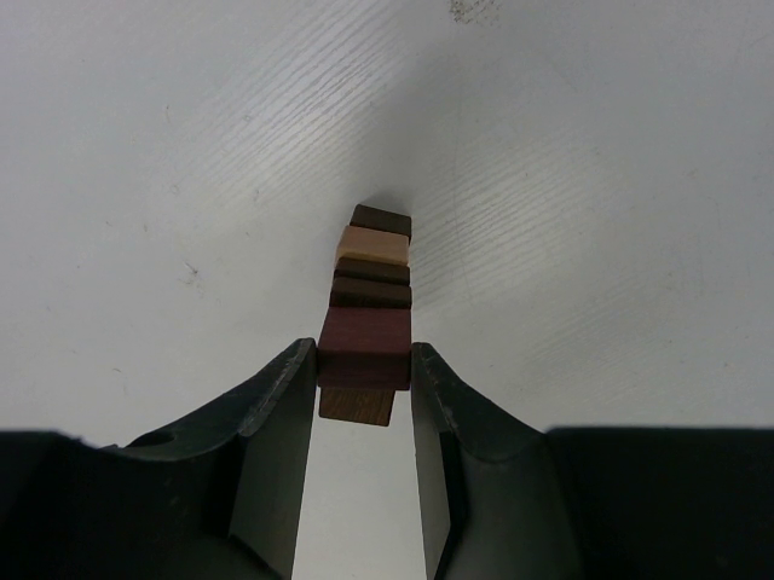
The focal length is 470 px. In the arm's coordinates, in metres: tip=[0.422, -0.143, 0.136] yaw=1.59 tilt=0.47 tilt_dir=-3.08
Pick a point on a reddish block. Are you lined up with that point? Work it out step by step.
Reddish block: pixel (364, 349)
Spot straight below the gripper: (364, 351)
Error right in the picture: about 0.000 m
Error up in the picture: about 0.001 m
Picture right, in the arm's axes = (cos(yaw), sin(yaw)) = (cos(1.59), sin(1.59)) = (-0.019, 1.000)
Picture up, in the arm's axes = (-sin(yaw), cos(yaw)) = (-1.000, -0.019)
Move = error right * picture right + error up * picture up = 0.000 * (-0.019, 1.000) + 0.001 * (-1.000, -0.019) = (-0.001, 0.000) m
New position = tip + move = (0.422, -0.143) + (-0.001, 0.000) = (0.421, -0.143) m
Length of the move = sqrt((-0.001)^2 + 0.000^2) = 0.001 m
Lined up (within 0.02 m)? 0.001 < 0.02, so yes
